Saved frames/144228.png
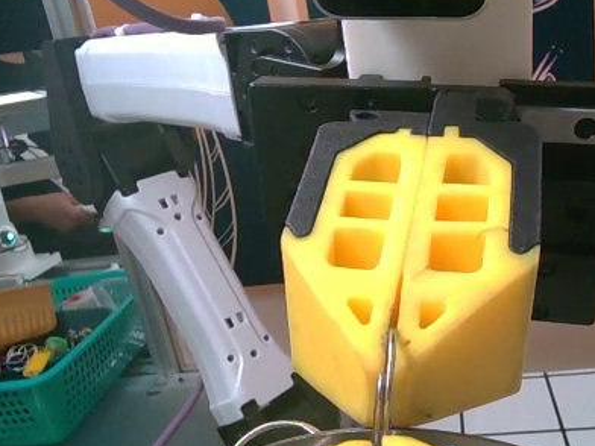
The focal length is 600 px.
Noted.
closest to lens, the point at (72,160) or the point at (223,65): the point at (223,65)
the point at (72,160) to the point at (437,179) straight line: 15 in
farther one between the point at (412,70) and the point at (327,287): the point at (412,70)
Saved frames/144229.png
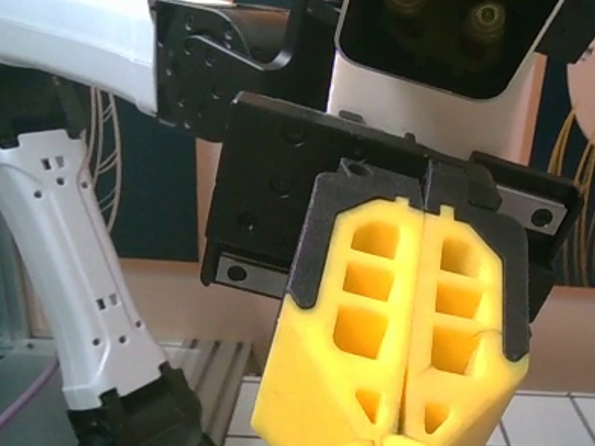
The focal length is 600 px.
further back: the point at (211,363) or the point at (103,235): the point at (211,363)
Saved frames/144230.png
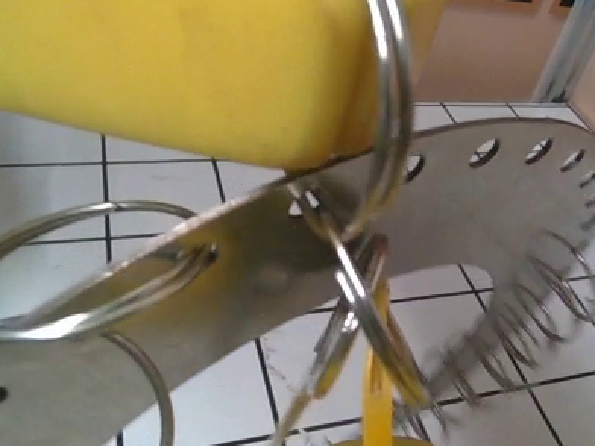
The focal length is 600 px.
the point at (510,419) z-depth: 17 in
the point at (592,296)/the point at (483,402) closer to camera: the point at (483,402)
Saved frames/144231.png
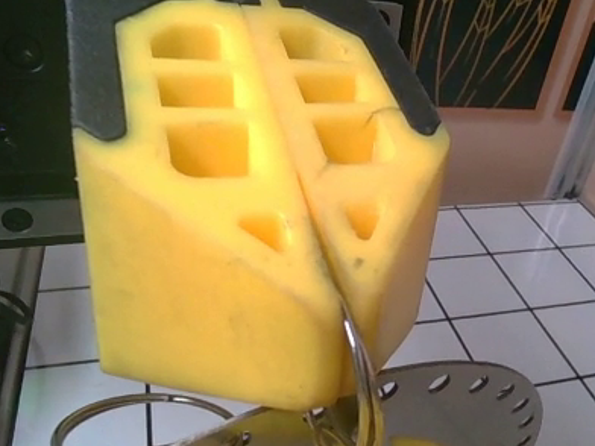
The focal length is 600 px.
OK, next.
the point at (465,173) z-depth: 34 in
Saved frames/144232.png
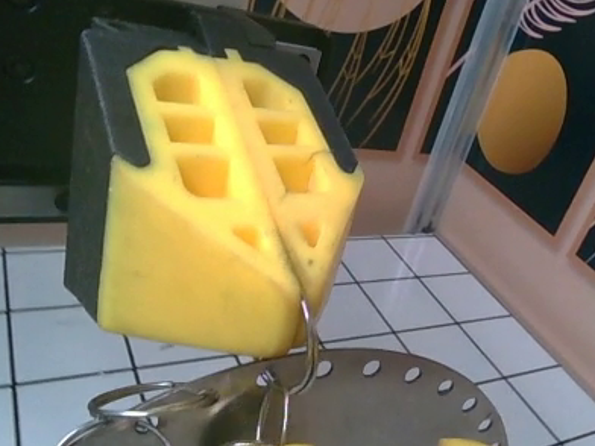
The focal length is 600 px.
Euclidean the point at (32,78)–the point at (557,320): 31 in
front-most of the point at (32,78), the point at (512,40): the point at (32,78)
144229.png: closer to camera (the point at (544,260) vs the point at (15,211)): the point at (544,260)
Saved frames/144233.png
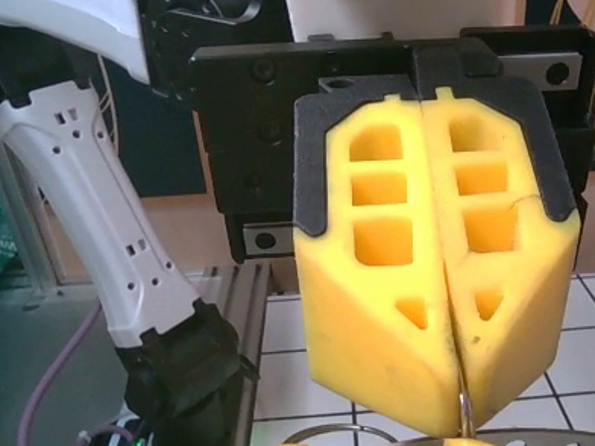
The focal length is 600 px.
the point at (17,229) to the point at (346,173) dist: 30 in
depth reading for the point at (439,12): 6 in
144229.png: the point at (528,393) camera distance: 28 in
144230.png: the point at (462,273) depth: 21 in
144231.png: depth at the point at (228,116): 3 in
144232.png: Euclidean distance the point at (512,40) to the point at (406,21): 7 in
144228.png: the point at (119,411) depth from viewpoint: 31 in
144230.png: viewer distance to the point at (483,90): 33 in
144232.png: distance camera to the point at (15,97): 6 in
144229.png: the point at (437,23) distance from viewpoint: 5 in
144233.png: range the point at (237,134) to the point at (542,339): 3 in
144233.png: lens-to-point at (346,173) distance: 4 in
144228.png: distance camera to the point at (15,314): 31 in
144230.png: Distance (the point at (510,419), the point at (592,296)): 7 in
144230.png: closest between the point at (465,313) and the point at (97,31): the point at (97,31)
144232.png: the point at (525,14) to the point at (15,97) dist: 33 in
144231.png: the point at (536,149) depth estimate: 34 in
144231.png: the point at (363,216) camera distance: 3 in
